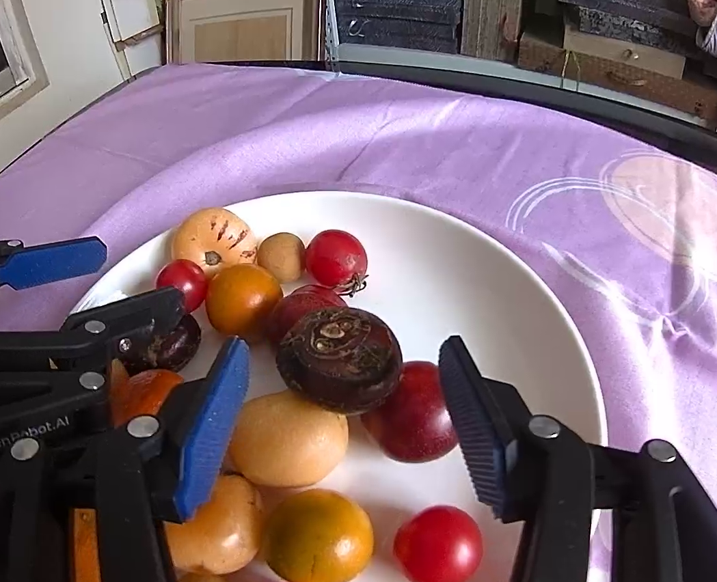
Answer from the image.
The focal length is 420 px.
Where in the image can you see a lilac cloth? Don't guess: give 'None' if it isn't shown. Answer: (690, 216)
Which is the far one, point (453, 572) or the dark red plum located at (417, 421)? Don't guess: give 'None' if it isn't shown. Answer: dark red plum located at (417, 421)
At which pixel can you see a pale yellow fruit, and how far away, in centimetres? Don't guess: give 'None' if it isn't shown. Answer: (288, 438), 14 cm
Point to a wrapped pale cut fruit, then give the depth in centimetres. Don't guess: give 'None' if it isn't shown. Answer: None
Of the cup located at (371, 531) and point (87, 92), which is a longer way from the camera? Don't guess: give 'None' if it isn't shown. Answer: None
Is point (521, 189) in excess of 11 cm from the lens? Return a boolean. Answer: True
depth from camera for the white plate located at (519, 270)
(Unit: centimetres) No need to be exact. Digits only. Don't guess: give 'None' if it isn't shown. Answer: 17
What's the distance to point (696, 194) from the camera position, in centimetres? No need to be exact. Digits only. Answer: 25
